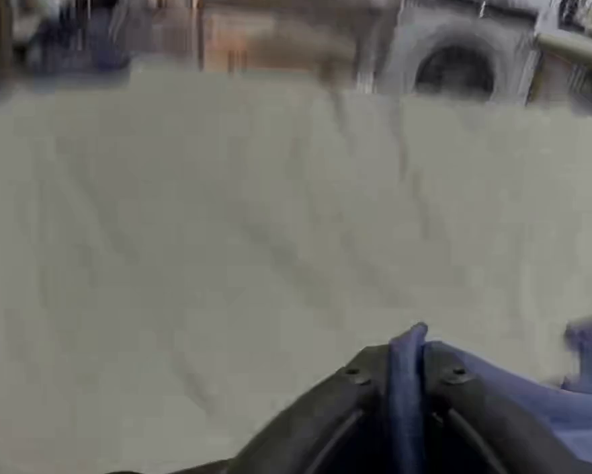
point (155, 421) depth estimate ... 31 cm
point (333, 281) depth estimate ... 44 cm
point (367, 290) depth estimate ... 43 cm
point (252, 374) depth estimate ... 35 cm
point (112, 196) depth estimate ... 53 cm
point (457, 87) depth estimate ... 145 cm
